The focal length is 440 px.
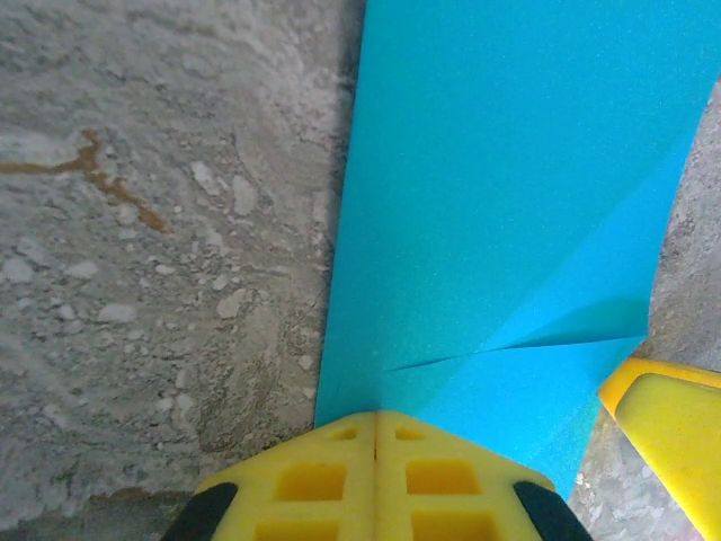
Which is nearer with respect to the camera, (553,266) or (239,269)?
(239,269)

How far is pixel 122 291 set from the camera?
61 millimetres

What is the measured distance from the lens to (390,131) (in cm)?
7.1

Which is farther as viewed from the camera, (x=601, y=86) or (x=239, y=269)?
(x=601, y=86)

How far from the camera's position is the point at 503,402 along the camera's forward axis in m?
0.110

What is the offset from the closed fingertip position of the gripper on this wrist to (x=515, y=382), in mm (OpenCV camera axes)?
(36, -7, 17)

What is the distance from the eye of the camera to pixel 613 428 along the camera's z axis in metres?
0.149

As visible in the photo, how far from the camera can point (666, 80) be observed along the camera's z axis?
0.323 ft

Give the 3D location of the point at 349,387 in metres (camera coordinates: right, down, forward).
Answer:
(-0.003, 0.022, 0.086)

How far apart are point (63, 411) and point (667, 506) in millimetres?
250

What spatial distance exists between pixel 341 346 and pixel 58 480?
0.158 feet

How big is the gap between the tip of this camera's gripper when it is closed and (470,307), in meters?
0.034

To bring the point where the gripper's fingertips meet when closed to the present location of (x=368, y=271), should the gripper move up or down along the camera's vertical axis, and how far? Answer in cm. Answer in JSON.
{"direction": "up", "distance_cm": 3.5}

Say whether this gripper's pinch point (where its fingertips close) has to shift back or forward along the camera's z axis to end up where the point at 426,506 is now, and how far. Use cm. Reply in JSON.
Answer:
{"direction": "back", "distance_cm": 3.5}

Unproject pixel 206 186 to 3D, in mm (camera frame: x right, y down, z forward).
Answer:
(-22, -12, 61)

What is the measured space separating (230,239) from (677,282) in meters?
0.135

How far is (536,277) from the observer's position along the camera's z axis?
10.0 cm

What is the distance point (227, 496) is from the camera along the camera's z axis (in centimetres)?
6.0

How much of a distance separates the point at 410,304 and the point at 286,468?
0.036m

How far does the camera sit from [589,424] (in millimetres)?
137

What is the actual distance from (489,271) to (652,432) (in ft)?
0.192

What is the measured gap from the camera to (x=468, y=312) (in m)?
0.093

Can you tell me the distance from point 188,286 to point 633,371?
0.125 metres

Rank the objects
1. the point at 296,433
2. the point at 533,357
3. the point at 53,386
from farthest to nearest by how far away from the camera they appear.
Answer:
the point at 533,357, the point at 296,433, the point at 53,386

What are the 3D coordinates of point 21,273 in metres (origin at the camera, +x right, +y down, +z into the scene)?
(-0.043, 0.000, 0.055)

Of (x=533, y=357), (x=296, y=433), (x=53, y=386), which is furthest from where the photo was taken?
(x=533, y=357)

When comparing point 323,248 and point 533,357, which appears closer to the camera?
point 323,248
